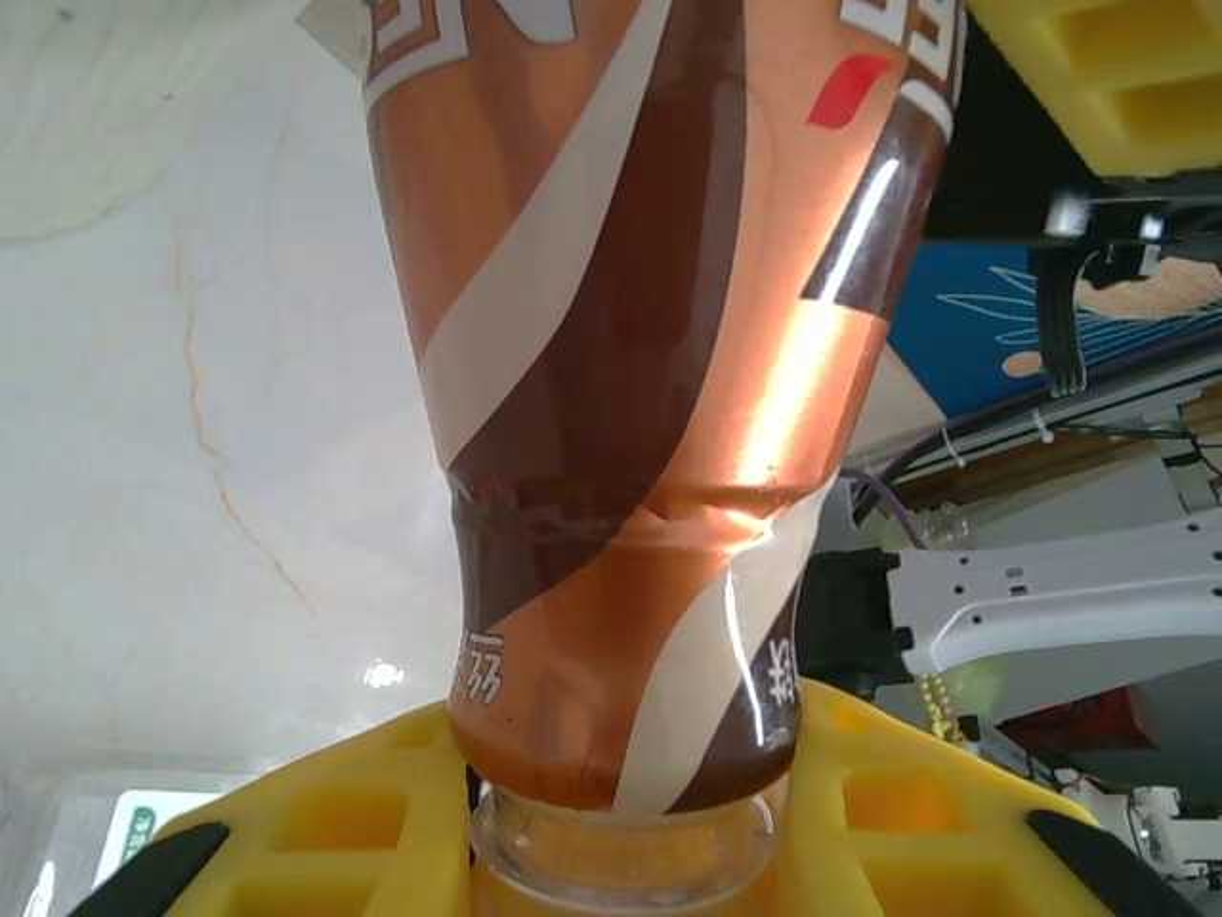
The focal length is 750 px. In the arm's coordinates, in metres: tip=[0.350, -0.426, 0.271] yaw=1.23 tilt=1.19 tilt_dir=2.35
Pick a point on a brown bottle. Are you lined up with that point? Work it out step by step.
Brown bottle: pixel (655, 201)
Spot straight below the gripper: (67, 844)
Gap right in the picture ≈ -0.042 m (measured in the arm's xy plane; from this camera angle, the point appears right of the landing spot)
Gap up in the picture ≈ 0.026 m
Picture right, in the arm's axes = (cos(yaw), sin(yaw)) = (cos(1.23), sin(1.23)) = (0.334, 0.942)
Picture up, in the arm's axes = (-sin(yaw), cos(yaw)) = (-0.942, 0.334)
Move = gap right × picture right + gap up × picture up = -0.042 × (0.334, 0.942) + 0.026 × (-0.942, 0.334) = (-0.039, -0.031) m
Goal = tip + move = (0.350, -0.426) + (-0.039, -0.031) = (0.311, -0.457) m
Distance to move = √((-0.039)² + (-0.031)²) = 0.050 m
Lined up (within 0.02 m)? 0.050 ≥ 0.02, so no
